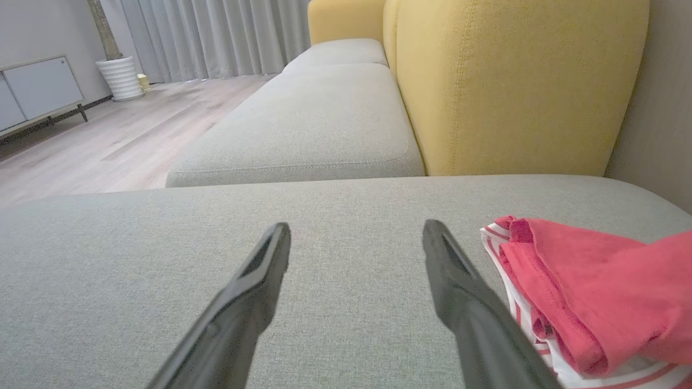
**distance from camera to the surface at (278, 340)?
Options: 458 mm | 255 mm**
255 mm

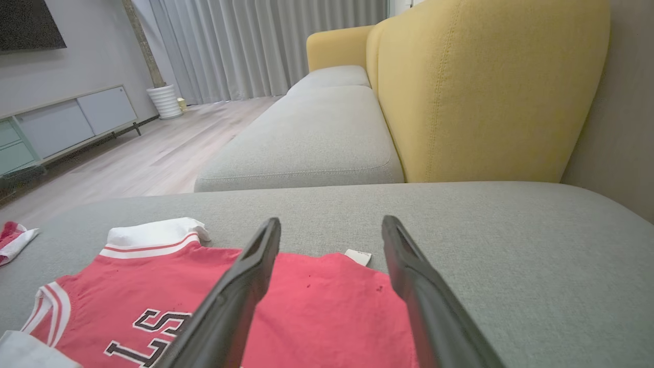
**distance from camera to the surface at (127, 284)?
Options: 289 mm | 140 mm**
289 mm

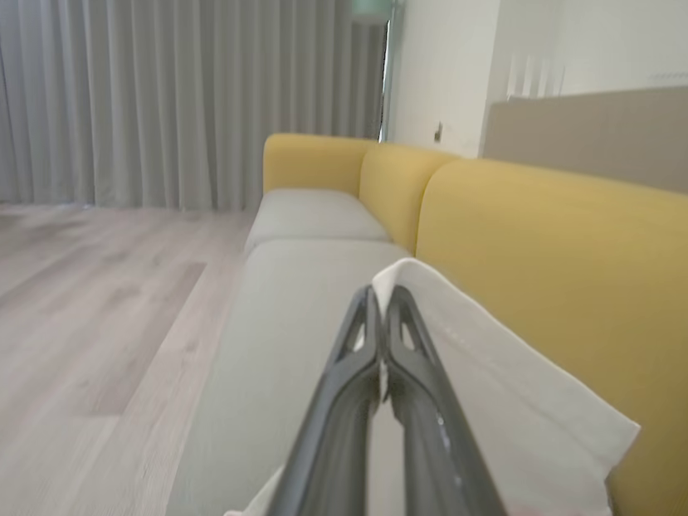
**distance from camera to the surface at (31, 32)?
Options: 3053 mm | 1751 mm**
3053 mm

